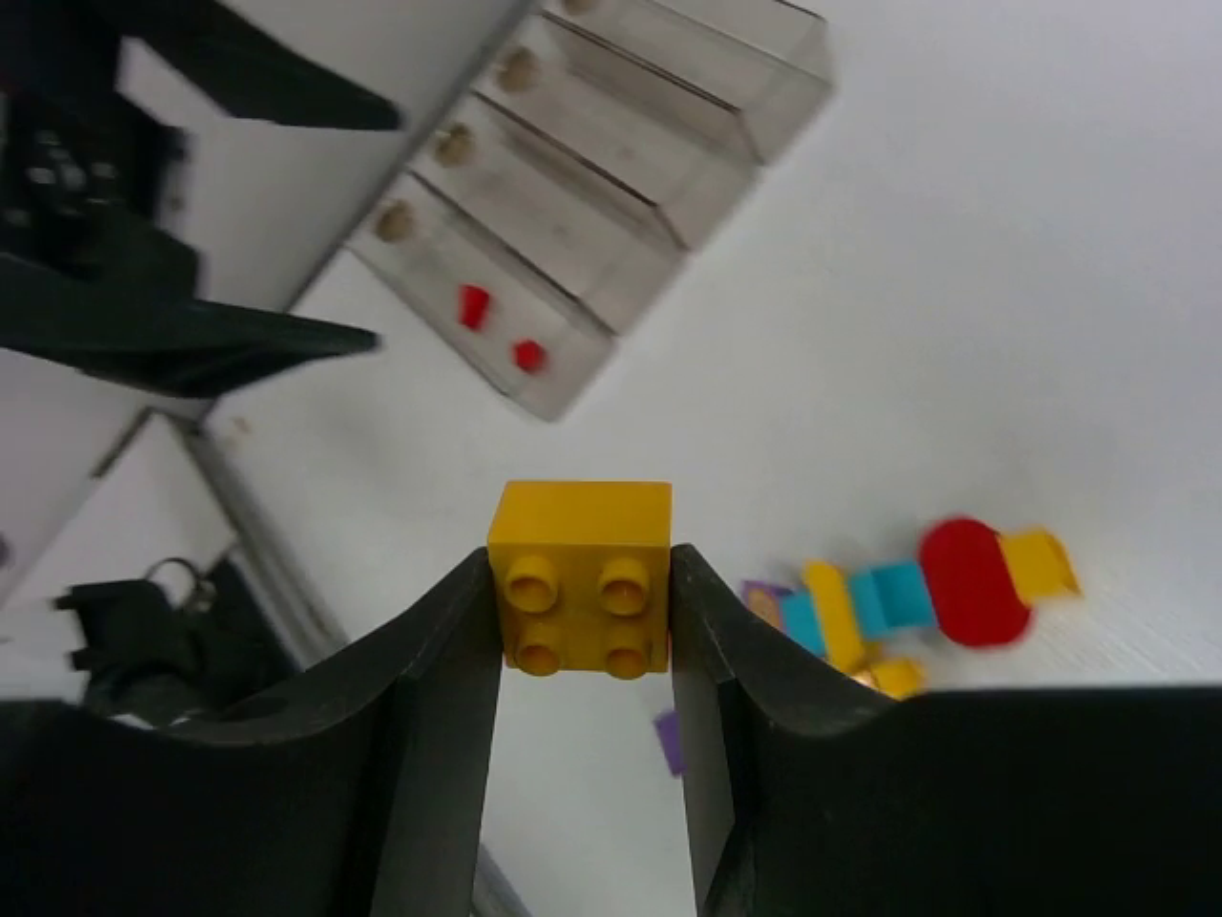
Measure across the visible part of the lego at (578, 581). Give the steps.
Physical size ≈ 3.4 cm
Edges: (576, 670), (581, 483)
Apparent size = √((581 - 576)² + (670 - 483)²) = 187 px
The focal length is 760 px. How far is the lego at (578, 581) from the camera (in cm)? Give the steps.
Distance = focal length · physical size / apparent size = 760 · 3.4 / 187 = 13.8 cm
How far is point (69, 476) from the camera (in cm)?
73.8
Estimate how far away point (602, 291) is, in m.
0.490
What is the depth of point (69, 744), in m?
0.035
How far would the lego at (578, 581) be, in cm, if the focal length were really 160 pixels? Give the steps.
Distance = focal length · physical size / apparent size = 160 · 3.4 / 187 = 2.9 cm
